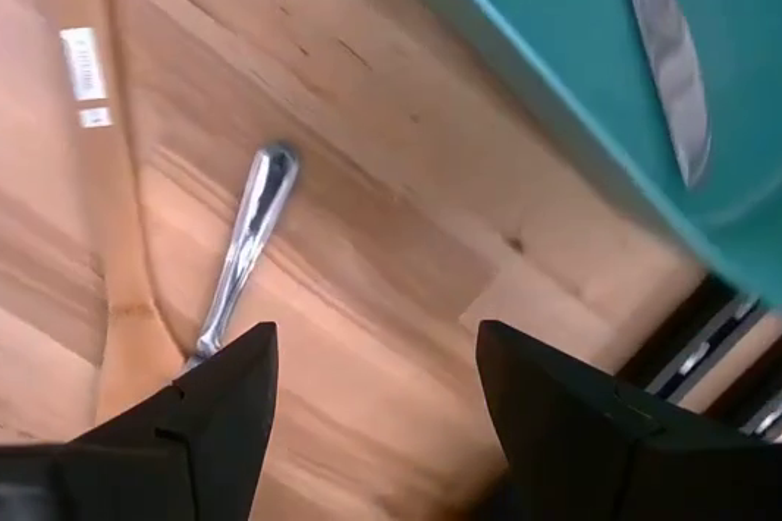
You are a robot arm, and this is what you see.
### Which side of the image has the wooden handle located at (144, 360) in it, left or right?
Left.

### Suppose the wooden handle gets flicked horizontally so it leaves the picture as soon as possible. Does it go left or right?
Left.

